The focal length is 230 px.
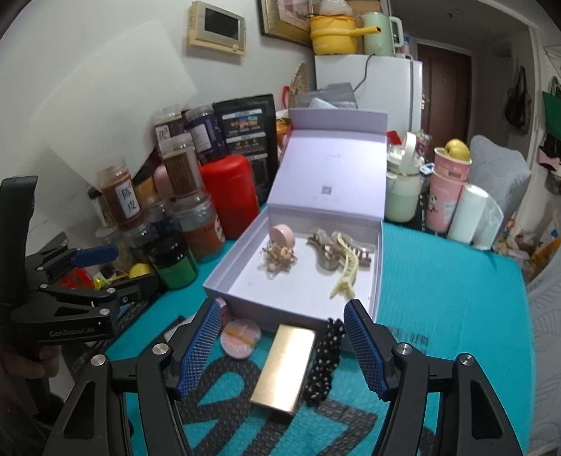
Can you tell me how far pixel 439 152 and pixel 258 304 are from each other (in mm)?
457

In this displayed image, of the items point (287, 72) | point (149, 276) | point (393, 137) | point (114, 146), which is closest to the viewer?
point (149, 276)

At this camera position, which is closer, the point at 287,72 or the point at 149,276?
the point at 149,276

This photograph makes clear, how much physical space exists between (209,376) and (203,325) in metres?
0.209

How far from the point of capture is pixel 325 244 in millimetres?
371

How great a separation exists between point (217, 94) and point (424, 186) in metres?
0.670

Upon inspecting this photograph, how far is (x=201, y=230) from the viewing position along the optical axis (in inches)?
15.15

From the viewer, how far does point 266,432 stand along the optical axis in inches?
6.87

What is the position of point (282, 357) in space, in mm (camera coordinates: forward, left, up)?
(219, -2, -138)

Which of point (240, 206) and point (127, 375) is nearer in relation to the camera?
point (127, 375)

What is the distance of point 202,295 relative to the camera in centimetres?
35.1

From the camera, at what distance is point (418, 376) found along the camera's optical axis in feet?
0.182

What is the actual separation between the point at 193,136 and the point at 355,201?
1.127 ft

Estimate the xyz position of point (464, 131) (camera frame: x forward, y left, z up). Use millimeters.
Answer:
(2550, -2885, 1583)

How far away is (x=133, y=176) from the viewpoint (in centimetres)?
36.4

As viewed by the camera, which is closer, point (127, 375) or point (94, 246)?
point (127, 375)

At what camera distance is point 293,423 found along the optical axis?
0.596 feet

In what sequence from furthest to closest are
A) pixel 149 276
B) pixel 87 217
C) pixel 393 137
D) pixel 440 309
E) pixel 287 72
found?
1. pixel 287 72
2. pixel 393 137
3. pixel 87 217
4. pixel 440 309
5. pixel 149 276

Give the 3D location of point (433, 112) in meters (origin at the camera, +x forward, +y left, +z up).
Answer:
(2.701, -2.368, 1.846)

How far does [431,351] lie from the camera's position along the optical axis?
223 mm

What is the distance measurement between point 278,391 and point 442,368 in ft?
0.588

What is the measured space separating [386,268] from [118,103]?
56.8cm

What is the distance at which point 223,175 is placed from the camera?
1.316ft
